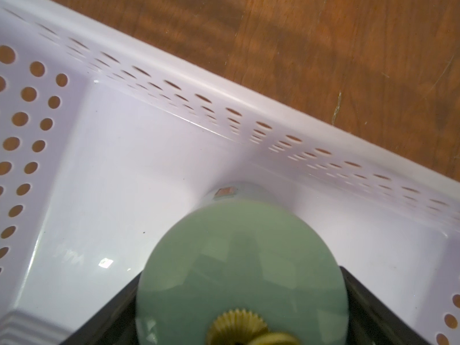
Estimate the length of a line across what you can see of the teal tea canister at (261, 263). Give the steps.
Actual span: about 6.8 cm
Edges: (146, 263), (336, 263)
Span in pixels = 336 - 146 = 190 px
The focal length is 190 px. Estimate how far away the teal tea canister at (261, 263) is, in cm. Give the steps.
Distance from the camera = focal length * actual span / span in pixels = 190 * 6.8 / 190 = 6.8 cm
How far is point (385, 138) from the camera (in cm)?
15.6
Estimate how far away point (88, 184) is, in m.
0.151
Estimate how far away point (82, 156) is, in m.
0.150
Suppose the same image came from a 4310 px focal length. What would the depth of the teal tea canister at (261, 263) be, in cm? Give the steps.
Distance from the camera = focal length * actual span / span in pixels = 4310 * 6.8 / 190 = 154.3 cm
